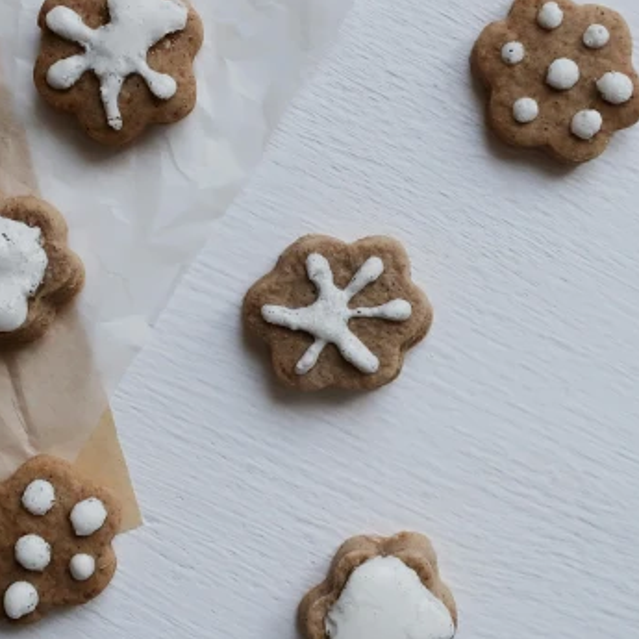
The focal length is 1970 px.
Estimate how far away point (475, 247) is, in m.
0.54
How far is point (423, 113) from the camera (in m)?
0.54
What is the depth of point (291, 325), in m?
0.53
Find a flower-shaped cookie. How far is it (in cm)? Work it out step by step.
Location: (338, 313)
Edge pixels: (243, 323), (428, 302)
Apparent size = √((428 - 243)² + (323 - 302)²) = 186 px
Actual size ≈ 5.0 cm
Depth = focal length · actual size / apparent size = 1970 · 5.0 / 186 = 53.0 cm
